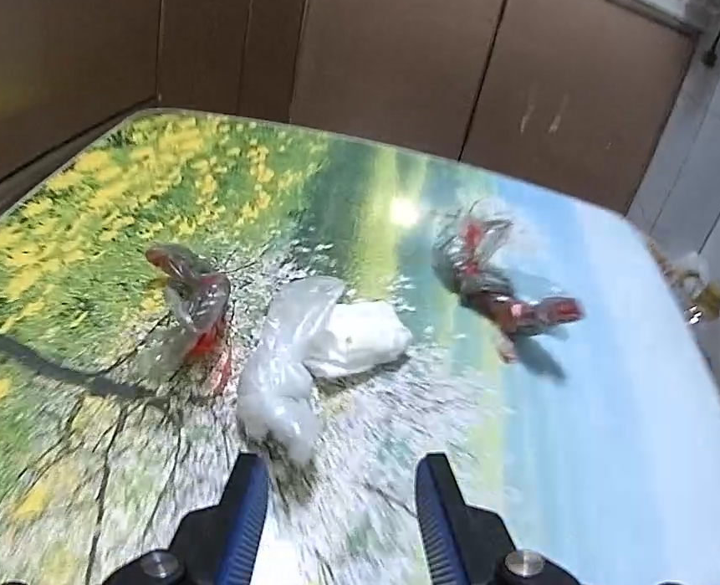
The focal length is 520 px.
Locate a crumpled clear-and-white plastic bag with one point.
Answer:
[315,354]

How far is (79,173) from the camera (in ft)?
1.303

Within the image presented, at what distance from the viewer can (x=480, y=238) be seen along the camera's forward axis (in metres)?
0.362

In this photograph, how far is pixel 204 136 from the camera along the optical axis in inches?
19.18

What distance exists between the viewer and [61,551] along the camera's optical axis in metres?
0.163

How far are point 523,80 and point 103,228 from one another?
3.351 ft

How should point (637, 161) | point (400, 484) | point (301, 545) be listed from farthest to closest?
point (637, 161) → point (400, 484) → point (301, 545)

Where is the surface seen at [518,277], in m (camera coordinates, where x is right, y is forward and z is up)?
(0.122, 0.384, 0.013)

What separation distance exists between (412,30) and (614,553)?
1126 mm

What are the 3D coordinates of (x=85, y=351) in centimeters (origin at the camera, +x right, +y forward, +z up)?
(-14.9, 24.9, -3.0)

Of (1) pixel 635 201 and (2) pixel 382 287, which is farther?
(1) pixel 635 201

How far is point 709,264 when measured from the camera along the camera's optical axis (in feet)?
3.072

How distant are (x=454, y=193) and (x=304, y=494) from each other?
1.124 feet

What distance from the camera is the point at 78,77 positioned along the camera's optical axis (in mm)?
486

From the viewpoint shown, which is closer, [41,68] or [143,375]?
[143,375]

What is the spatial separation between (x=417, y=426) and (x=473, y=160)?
3.500 feet

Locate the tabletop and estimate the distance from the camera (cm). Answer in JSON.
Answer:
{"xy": [600, 438], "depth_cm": 26.9}

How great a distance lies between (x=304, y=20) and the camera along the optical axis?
1106mm

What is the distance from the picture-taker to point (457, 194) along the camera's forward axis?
479 mm
